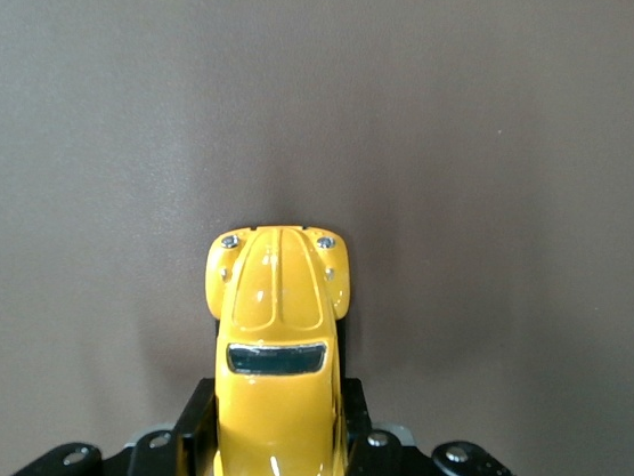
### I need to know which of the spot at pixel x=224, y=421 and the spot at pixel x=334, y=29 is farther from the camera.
The spot at pixel x=334, y=29 is the more distant one.

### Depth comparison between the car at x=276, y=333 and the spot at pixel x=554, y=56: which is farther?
The spot at pixel x=554, y=56 is more distant.

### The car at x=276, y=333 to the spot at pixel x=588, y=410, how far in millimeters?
Just about 140 mm.

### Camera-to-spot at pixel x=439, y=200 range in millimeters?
169 mm from the camera.

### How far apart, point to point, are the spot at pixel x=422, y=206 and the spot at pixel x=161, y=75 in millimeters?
108 mm or so.

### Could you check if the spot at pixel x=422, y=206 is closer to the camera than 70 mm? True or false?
False.

